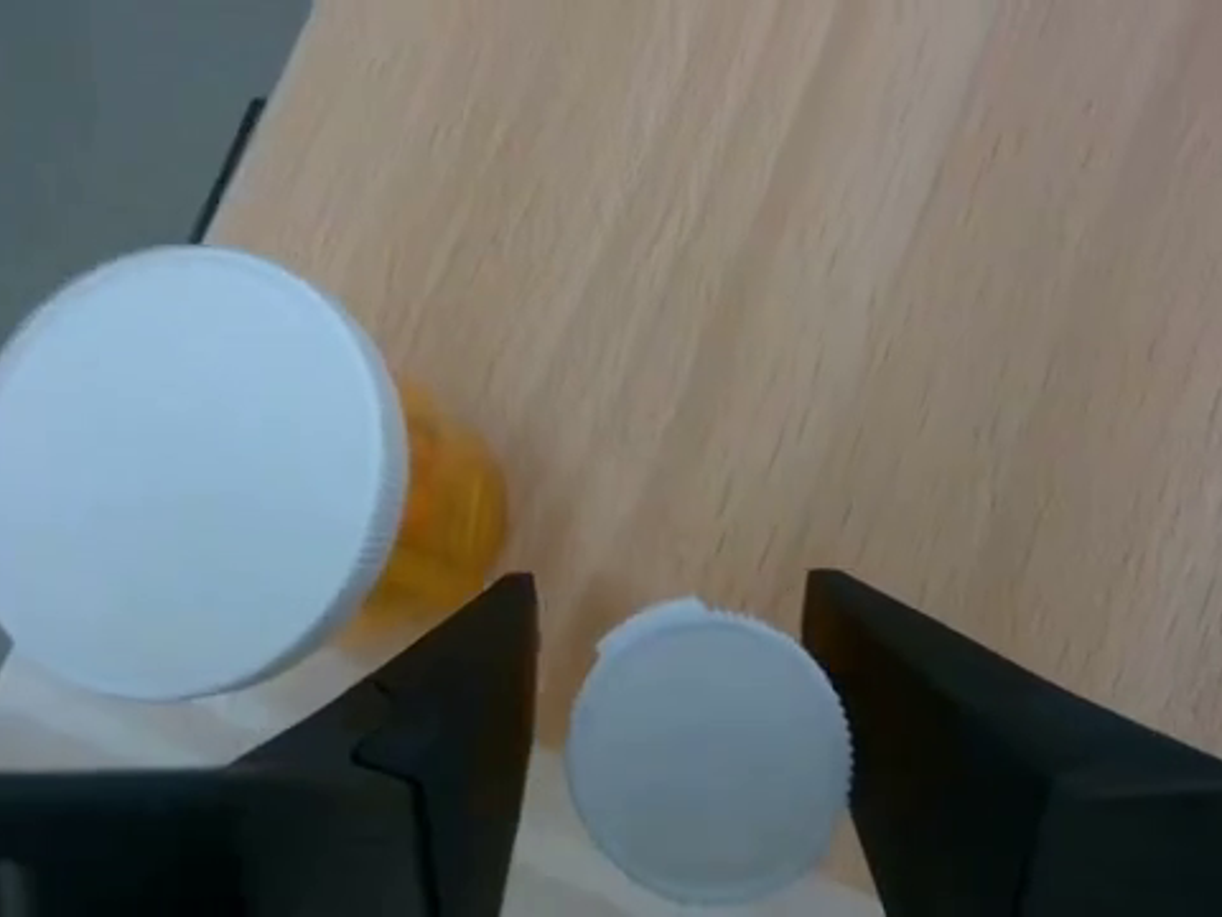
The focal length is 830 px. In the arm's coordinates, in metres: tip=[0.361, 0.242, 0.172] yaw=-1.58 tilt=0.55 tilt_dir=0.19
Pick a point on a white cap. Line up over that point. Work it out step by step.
White cap: at (706, 750)
Where the gripper would land: (670, 610)
Gap right in the picture ≈ 0.004 m
Gap up in the picture ≈ -0.014 m
Picture right, in the arm's axes = (cos(yaw), sin(yaw)) = (cos(-1.58), sin(-1.58)) = (-0.009, -1.000)
Picture up, in the arm's axes = (-sin(yaw), cos(yaw)) = (1.000, -0.009)
Move = gap right × picture right + gap up × picture up = 0.004 × (-0.009, -1.000) + (-0.014) × (1.000, -0.009) = (-0.014, -0.004) m
Target = tip + move = (0.361, 0.242) + (-0.014, -0.004) = (0.347, 0.238) m
Length of the move = √((-0.014)² + (-0.004)²) = 0.015 m
Lined up before moving (within 0.02 m)? 0.015 < 0.02, so yes
